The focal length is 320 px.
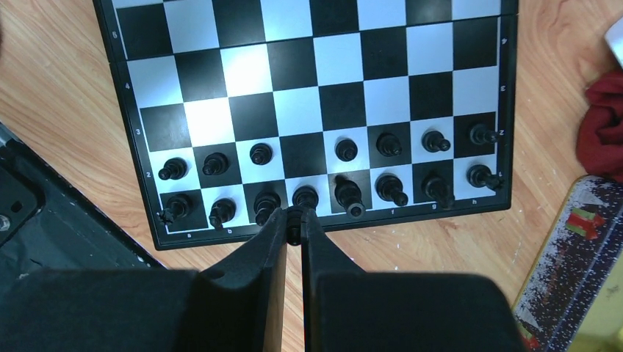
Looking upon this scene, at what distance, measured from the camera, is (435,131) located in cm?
22.4

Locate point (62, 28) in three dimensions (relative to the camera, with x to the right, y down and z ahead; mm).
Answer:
(-173, -103, 220)

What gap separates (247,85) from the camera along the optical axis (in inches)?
8.53

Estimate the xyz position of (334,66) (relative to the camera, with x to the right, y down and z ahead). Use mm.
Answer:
(18, -73, 215)

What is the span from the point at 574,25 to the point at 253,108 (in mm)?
241

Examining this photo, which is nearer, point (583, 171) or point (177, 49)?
point (177, 49)

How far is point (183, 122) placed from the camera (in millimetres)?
222

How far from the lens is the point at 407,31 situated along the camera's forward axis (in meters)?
0.211

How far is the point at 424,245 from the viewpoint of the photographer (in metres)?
0.268

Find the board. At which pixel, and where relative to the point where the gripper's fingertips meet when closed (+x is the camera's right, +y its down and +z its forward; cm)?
[213, 117], offset (-6.1, -5.9, 7.2)

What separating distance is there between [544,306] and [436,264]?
0.289 feet

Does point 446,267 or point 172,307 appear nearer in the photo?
point 172,307

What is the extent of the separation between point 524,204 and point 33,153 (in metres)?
0.396

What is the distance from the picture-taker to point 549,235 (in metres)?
0.270

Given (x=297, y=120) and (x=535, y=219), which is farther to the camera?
(x=535, y=219)

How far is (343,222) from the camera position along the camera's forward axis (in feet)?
0.798

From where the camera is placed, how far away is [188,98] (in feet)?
0.716

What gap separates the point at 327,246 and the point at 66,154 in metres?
0.244
